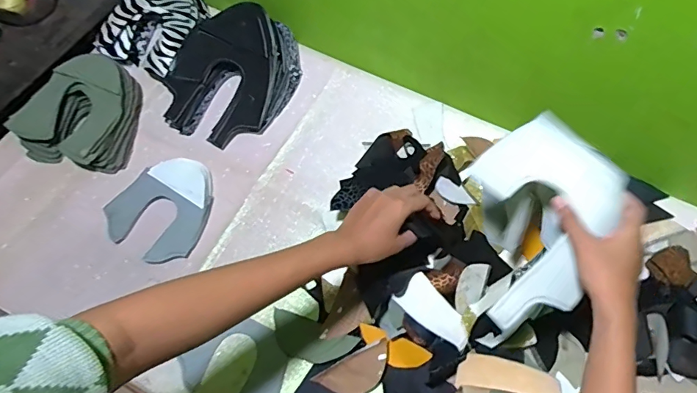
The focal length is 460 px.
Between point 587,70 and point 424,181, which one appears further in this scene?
point 424,181

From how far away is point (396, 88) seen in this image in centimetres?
83.1

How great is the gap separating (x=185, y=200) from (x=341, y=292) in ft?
0.963

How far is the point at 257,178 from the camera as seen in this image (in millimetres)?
789

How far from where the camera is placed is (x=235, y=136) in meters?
0.821

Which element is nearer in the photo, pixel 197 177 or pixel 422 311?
pixel 422 311

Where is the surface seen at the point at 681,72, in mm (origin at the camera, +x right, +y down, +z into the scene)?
(384, -143, 476)

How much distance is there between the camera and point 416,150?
756 millimetres

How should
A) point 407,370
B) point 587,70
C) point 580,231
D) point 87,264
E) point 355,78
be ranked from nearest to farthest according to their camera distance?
point 580,231 → point 587,70 → point 407,370 → point 87,264 → point 355,78

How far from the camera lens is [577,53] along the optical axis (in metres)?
0.551

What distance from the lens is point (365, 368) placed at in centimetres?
62.1

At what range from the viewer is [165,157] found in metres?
0.829

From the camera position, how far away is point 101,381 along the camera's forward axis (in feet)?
1.119

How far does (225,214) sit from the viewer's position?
0.767m

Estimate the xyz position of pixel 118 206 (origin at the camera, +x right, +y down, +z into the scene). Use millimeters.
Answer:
(-353, 14, 784)

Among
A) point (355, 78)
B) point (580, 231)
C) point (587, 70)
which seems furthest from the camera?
point (355, 78)

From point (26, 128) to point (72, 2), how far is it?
36.0cm

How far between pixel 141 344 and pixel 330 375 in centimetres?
31.2

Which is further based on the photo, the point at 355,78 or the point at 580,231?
the point at 355,78

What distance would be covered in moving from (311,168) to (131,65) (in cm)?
41.0

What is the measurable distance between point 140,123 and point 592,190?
2.476 ft

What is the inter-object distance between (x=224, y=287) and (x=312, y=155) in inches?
15.84

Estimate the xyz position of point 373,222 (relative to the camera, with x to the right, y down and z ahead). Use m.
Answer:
(0.030, 0.028, 0.519)
